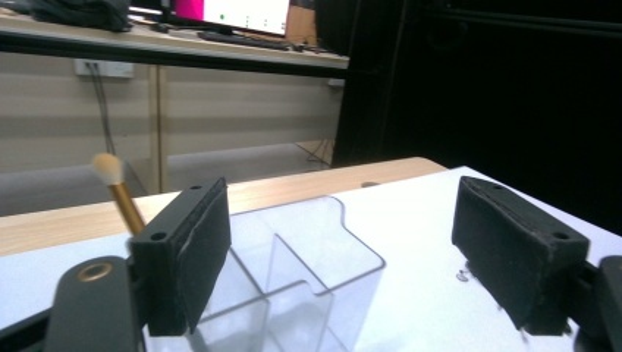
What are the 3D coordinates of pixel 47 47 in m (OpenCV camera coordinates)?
(-0.629, -0.305, 0.752)

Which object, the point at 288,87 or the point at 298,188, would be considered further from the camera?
the point at 288,87

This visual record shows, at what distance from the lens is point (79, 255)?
0.261 meters

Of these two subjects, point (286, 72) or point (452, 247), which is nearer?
point (452, 247)

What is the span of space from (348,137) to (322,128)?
0.502 meters

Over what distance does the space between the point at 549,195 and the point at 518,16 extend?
639 mm

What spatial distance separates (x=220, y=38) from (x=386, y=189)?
1276 mm

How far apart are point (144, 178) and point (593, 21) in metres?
1.798

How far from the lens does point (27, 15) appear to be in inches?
41.38

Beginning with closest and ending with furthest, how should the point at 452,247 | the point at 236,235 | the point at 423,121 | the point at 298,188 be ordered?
the point at 236,235
the point at 452,247
the point at 298,188
the point at 423,121

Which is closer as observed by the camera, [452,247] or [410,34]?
[452,247]

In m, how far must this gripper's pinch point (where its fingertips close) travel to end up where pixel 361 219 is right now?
0.295

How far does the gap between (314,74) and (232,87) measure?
18.06 inches

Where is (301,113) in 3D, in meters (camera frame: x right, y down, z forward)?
(-0.061, -0.364, 1.863)

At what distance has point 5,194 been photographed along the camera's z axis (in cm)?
130.2

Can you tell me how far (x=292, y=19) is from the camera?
207.4 centimetres

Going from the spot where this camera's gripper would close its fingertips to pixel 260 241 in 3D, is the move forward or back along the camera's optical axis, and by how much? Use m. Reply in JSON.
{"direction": "forward", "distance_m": 0.084}

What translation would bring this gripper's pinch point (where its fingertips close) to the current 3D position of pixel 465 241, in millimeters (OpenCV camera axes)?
(37, 12, -18)

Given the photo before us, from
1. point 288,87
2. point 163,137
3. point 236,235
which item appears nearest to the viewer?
point 236,235

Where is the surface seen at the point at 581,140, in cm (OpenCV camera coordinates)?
(87.0, -11.6, 101.7)

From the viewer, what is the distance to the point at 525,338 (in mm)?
271

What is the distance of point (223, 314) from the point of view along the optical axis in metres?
0.123

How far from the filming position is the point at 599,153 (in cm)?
98.5

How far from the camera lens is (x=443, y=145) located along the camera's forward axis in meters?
1.439

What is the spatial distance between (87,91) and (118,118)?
139mm

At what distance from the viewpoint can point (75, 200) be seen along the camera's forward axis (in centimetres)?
135.9

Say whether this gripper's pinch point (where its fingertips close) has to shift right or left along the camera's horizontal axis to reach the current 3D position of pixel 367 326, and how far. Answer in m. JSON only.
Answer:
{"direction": "right", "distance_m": 0.035}
